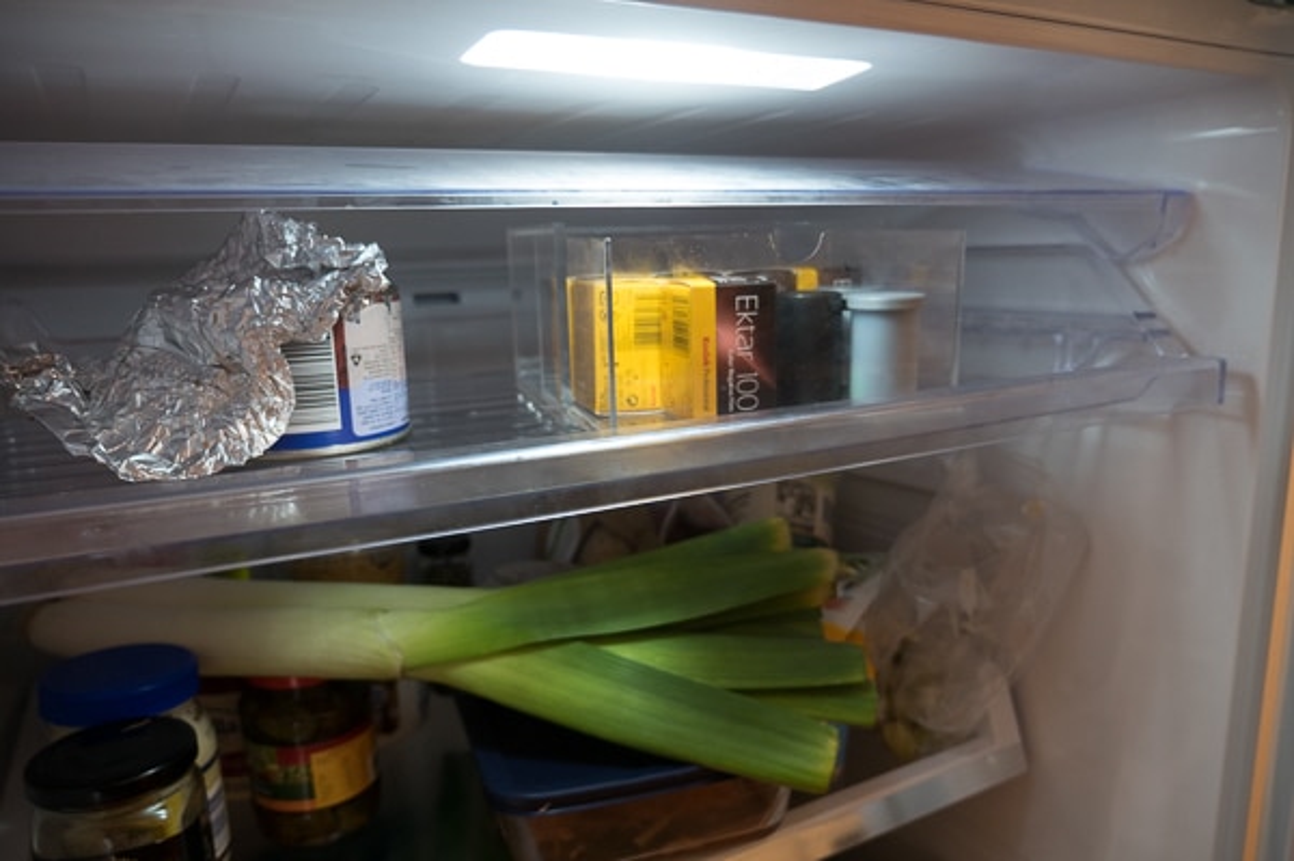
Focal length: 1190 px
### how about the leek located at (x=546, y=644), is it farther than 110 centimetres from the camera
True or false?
False

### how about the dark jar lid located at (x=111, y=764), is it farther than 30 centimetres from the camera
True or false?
True

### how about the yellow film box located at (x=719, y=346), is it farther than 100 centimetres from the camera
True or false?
False

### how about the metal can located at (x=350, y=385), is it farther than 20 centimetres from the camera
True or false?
True

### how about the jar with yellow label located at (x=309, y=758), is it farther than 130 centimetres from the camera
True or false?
False

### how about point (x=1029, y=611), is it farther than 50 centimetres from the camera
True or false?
True

